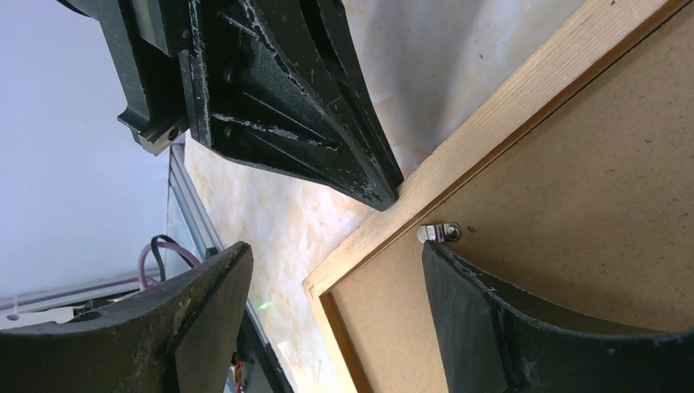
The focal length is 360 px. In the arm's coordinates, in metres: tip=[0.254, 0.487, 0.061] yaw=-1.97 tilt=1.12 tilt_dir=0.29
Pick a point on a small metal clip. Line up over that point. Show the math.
Small metal clip: pixel (437, 232)
Spot straight below the gripper: (379, 240)
Offset right in the picture: about 0.028 m
Offset up in the picture: about 0.008 m
Picture right, in the arm's axes = (cos(yaw), sin(yaw)) = (cos(-1.97), sin(-1.97)) = (-0.389, -0.921)
Picture up, in the arm's axes = (-sin(yaw), cos(yaw)) = (0.921, -0.389)
Move = offset right * picture right + offset up * picture up = 0.028 * (-0.389, -0.921) + 0.008 * (0.921, -0.389) = (-0.004, -0.029) m
Goal = tip + move = (0.254, 0.487) + (-0.004, -0.029) = (0.250, 0.458) m
Distance to move = sqrt((-0.004)^2 + (-0.029)^2) = 0.029 m
Lined up before moving (within 0.02 m)? 0.029 >= 0.02, so no
